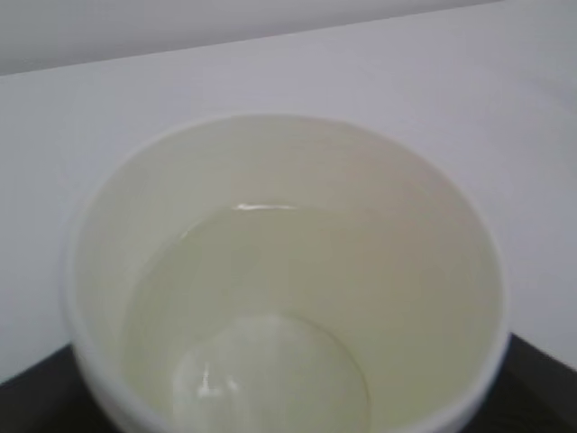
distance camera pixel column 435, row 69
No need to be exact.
Around 0.34m
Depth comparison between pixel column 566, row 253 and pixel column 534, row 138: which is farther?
Pixel column 534, row 138
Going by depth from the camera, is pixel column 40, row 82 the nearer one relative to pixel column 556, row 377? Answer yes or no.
No
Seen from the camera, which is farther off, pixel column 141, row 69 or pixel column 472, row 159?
Pixel column 141, row 69
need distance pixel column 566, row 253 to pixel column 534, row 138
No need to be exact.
Around 0.10m
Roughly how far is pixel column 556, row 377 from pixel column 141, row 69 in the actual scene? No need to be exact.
Around 0.29m
